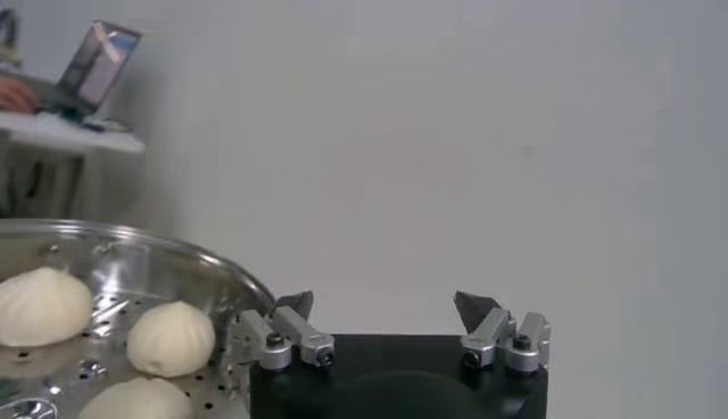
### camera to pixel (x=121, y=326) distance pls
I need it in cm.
36.9 cm.

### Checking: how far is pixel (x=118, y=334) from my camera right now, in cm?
35.8 cm.

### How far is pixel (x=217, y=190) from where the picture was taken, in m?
0.884 m.

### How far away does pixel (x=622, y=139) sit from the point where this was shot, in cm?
41.0 cm.

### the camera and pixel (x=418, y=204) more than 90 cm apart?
No.

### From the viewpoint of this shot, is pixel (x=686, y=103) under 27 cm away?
No.

